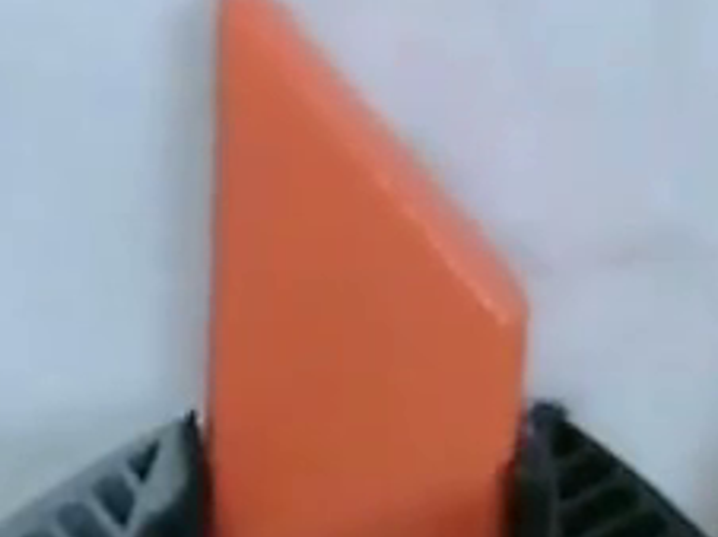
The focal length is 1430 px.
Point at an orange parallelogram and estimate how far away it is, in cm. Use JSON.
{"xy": [366, 347], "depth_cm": 11.0}
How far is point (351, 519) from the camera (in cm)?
11.5
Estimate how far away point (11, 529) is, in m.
0.105
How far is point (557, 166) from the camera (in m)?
0.111
